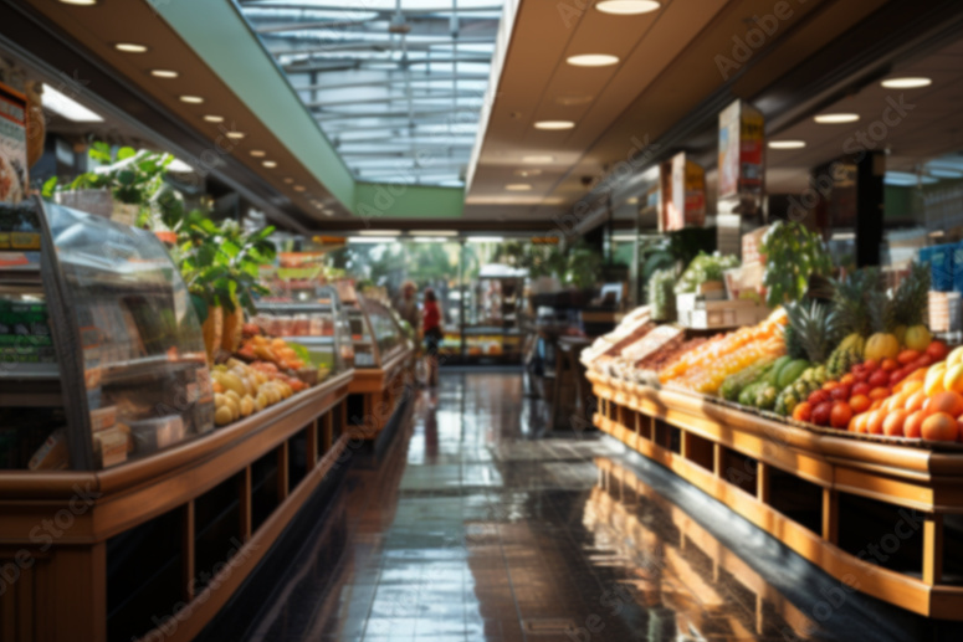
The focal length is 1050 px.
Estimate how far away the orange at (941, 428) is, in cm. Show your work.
Endpoints: (920, 426), (958, 426)
Physical size ≈ 13.4 cm
Size in pixels = 958 − 920 = 38 px
Distance from the camera = focal length × physical size ÷ size in pixels = 1050 × 13.4 ÷ 38 = 370.3 cm
